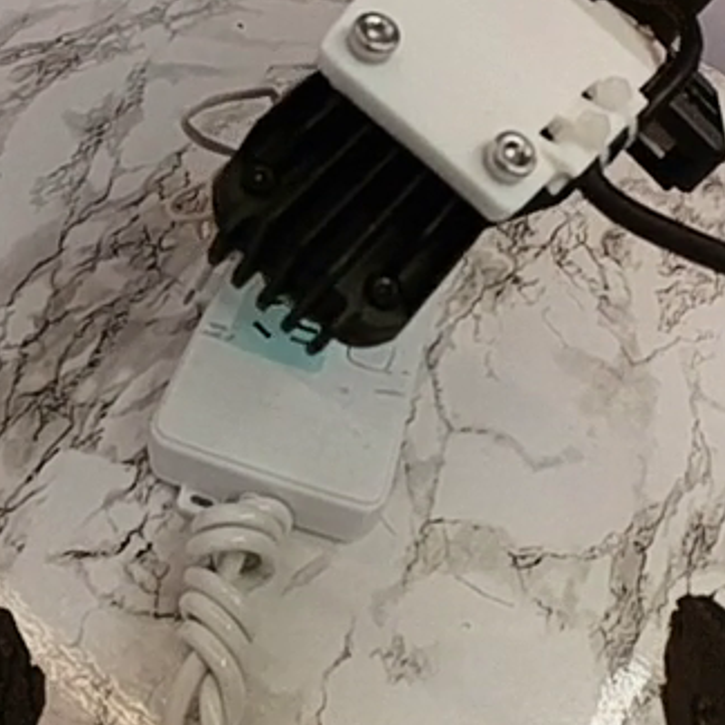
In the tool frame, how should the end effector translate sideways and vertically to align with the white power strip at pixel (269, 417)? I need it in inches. left by 1.0 inches, down by 2.2 inches
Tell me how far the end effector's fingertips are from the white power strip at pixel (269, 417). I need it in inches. 5.8 inches
